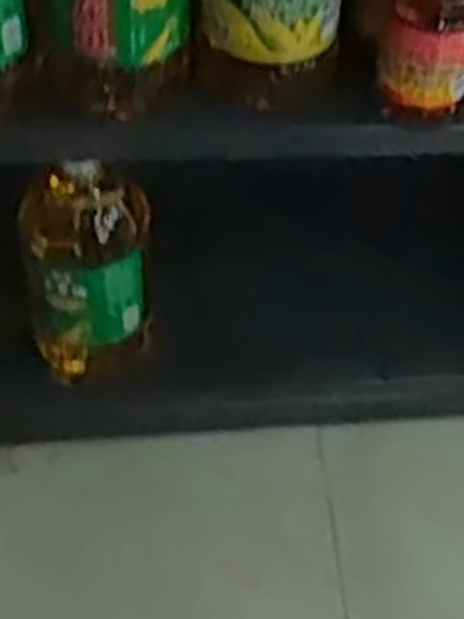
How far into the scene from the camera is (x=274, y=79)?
125.6 cm

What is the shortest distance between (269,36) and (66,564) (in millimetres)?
803

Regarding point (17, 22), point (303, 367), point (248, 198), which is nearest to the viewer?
point (17, 22)

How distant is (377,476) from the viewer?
167.0 cm

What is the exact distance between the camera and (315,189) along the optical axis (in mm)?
1356

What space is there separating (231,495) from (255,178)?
1.662 ft

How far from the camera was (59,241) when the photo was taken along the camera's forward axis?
4.645ft

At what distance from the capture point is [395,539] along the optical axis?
5.380 ft

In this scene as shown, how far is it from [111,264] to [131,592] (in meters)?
0.49

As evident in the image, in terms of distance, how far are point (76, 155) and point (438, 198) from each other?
428mm

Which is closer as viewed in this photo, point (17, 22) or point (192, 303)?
point (17, 22)

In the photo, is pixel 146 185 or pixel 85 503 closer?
pixel 146 185

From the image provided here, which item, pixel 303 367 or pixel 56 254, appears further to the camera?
pixel 303 367

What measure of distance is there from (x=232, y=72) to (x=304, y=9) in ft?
0.36

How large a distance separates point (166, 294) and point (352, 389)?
0.29m

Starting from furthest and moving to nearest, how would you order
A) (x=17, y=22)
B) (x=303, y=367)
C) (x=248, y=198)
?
(x=303, y=367) → (x=248, y=198) → (x=17, y=22)

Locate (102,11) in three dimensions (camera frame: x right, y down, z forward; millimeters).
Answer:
(-130, -301, 1172)

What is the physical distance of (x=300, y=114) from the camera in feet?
4.19

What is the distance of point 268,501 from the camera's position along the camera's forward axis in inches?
64.44

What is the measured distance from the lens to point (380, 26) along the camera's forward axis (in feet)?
3.99

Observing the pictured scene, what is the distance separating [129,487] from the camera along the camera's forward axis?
1646mm

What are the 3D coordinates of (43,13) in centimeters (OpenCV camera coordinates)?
(-19.2, -30.5, 120.0)

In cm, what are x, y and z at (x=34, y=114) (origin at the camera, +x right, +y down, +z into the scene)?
(-21.7, -21.6, 129.8)
